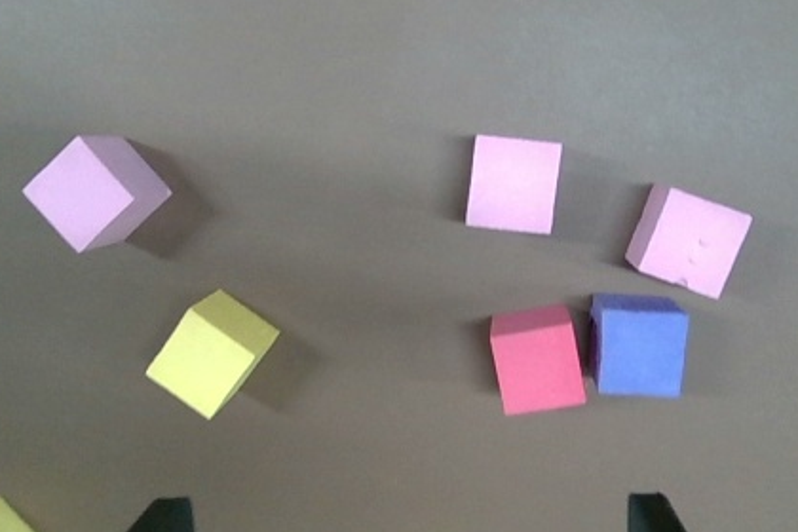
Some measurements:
<question>Which direction should the pink block at (688, 238) be nudged, right or left, to bring it sideways toward the yellow block at (219, 339) in the picture?
1. right 2. left</question>
<answer>2. left</answer>
<question>Would the yellow block at (219, 339) have to shift left in the image to move horizontally toward the pink cube at (536, 356)?
1. no 2. yes</question>
<answer>1. no</answer>
<question>If the arm picks up the pink cube at (536, 356) and sets it down on the pink block at (688, 238), is its sideways motion in the image rightward?
1. yes 2. no</question>
<answer>1. yes</answer>
